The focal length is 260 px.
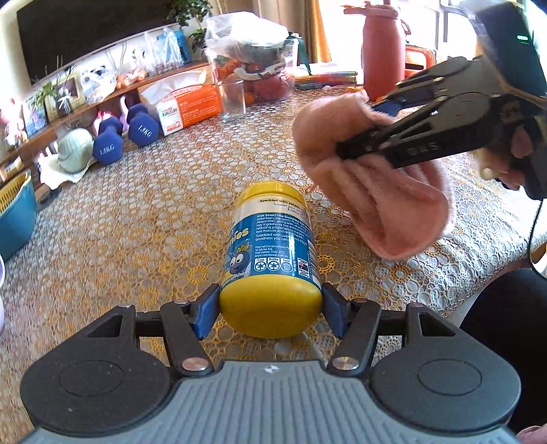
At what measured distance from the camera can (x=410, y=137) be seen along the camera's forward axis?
142mm

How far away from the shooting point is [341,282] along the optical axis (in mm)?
195

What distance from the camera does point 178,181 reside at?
1.062 feet

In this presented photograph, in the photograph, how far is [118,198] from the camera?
1.036ft

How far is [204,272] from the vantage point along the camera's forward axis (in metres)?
0.215

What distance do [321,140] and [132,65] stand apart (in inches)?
69.25

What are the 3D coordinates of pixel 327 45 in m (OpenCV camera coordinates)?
(0.349, -1.115, 1.252)

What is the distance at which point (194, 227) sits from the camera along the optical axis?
0.256m

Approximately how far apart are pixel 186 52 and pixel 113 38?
55.7 cm

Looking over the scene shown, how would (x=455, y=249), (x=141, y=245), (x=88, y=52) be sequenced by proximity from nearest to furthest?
(x=455, y=249) → (x=141, y=245) → (x=88, y=52)

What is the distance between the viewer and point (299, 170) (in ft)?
1.026

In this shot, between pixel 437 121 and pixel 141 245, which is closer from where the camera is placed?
pixel 437 121

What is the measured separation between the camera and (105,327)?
73 millimetres

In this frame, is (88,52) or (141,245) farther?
(88,52)

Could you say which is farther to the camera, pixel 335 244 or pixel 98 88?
pixel 98 88

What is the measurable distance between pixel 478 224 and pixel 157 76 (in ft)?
5.679

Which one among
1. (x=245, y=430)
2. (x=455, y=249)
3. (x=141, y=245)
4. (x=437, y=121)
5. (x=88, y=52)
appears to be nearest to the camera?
(x=245, y=430)

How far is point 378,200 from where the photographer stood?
19.3 centimetres

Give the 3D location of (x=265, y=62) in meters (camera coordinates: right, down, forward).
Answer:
(-0.011, -0.355, 0.468)

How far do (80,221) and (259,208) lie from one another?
29.0 centimetres

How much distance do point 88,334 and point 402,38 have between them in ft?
2.140

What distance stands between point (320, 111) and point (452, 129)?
0.389ft

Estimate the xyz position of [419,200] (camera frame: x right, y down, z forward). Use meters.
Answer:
(0.113, -0.021, 0.171)
